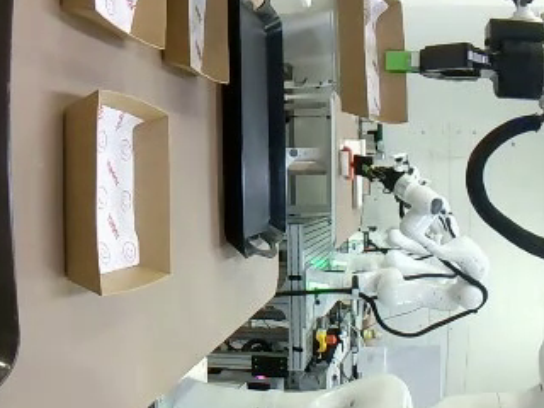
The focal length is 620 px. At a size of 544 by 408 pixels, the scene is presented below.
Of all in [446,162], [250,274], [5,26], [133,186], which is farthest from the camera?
[446,162]

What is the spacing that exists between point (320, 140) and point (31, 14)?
2.425 m

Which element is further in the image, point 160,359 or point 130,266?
point 160,359

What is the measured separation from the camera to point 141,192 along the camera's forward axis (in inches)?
20.85

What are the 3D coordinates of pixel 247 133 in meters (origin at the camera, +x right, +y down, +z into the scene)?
(-0.035, -0.101, 0.872)

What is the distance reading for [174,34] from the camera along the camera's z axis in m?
0.591

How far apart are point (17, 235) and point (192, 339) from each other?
0.343 m

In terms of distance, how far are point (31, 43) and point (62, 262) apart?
15.2 cm

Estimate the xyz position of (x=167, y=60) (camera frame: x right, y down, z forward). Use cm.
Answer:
(-10.3, -14.4, 59.8)

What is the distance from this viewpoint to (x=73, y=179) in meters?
0.414

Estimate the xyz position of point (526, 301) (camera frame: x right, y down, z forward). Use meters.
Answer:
(1.911, 0.702, 4.311)

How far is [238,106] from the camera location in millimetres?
789

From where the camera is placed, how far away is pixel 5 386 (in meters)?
0.338

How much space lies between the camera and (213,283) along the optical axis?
0.743m

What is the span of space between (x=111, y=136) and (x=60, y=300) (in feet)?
0.477

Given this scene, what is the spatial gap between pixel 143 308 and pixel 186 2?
30.1 cm

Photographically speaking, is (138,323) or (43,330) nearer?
(43,330)

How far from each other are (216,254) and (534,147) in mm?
4533

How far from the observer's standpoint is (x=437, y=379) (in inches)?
117.46

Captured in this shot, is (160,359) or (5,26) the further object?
(160,359)

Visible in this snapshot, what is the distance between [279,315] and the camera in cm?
274.6

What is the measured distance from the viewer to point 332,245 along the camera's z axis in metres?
2.955

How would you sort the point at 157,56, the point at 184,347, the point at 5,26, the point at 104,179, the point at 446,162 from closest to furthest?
the point at 5,26 → the point at 104,179 → the point at 157,56 → the point at 184,347 → the point at 446,162
